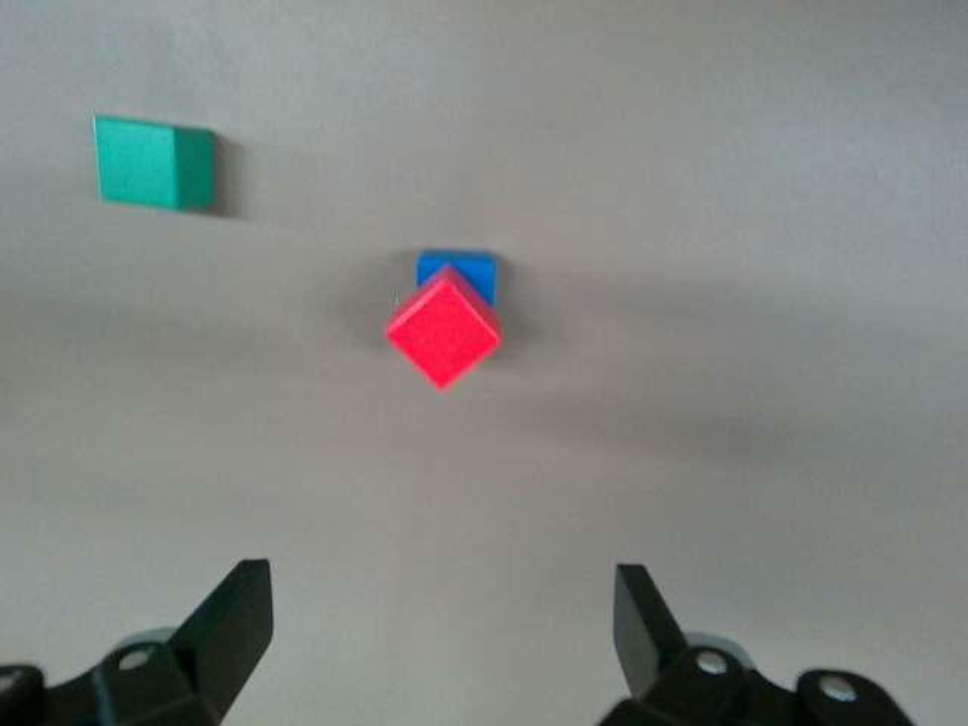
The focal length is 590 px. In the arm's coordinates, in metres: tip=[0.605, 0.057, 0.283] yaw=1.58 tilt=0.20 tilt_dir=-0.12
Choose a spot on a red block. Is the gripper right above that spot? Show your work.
Red block: at (445, 325)
Going straight down, the gripper lands at: (474, 365)
Error right in the picture ≈ -0.017 m
Error up in the picture ≈ 0.024 m
Picture right, in the arm's axes = (cos(yaw), sin(yaw)) = (cos(1.58), sin(1.58)) = (-0.009, 1.000)
Picture up, in the arm's axes = (-sin(yaw), cos(yaw)) = (-1.000, -0.009)
Move = error right * picture right + error up * picture up = -0.017 * (-0.009, 1.000) + 0.024 * (-1.000, -0.009) = (-0.024, -0.017) m
Goal = tip + move = (0.605, 0.057) + (-0.024, -0.017) = (0.581, 0.040) m
Length of the move = sqrt((-0.024)^2 + (-0.017)^2) = 0.029 m
Lined up (within 0.02 m)? 0.029 >= 0.02, so no
